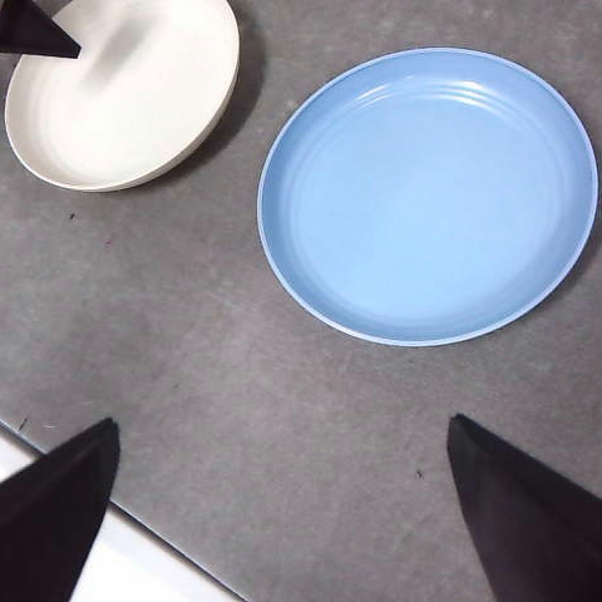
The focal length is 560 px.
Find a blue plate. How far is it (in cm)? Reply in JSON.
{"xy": [429, 195], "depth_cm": 36.5}
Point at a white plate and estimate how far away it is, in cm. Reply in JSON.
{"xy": [122, 94], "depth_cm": 45.6}
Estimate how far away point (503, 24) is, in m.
0.40
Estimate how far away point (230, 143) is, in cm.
42.2
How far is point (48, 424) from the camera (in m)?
0.39
